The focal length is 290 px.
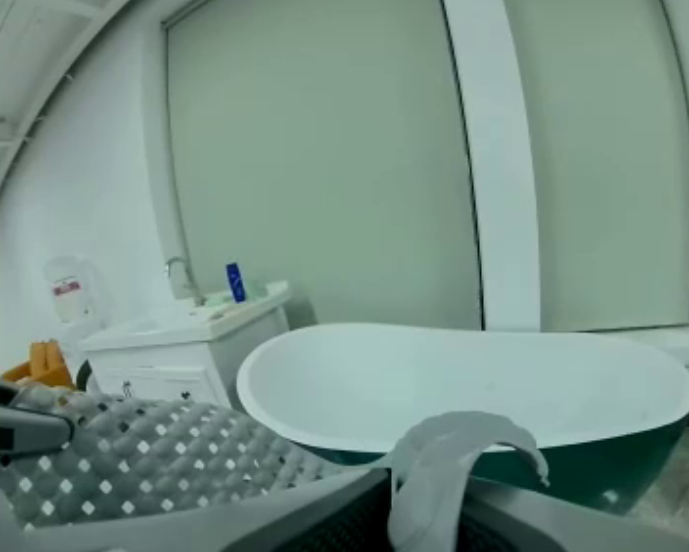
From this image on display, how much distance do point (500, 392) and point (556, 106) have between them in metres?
1.036

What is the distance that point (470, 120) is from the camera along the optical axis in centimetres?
87.1

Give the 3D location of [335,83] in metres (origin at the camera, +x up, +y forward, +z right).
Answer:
(0.784, 1.151, -0.061)

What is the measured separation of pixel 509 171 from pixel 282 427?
0.950m

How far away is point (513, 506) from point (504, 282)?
976mm

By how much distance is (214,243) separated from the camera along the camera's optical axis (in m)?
1.491

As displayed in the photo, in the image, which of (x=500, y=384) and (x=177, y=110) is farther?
(x=177, y=110)

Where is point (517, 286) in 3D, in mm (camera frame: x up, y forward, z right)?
(-21, 884, 575)

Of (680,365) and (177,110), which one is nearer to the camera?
(680,365)

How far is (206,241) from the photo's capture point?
1507mm

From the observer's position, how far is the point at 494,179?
2.854ft

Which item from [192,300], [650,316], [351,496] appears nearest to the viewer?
[351,496]

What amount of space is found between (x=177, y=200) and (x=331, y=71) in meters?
0.990

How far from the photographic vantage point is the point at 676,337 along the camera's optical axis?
66.8cm

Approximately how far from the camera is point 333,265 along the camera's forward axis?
4.185 ft

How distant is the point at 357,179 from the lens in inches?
46.55

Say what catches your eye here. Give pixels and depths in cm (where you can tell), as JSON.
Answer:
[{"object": "bathtub", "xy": [468, 382], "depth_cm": 89.4}, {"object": "mat", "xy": [159, 460]}]

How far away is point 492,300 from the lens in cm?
92.8
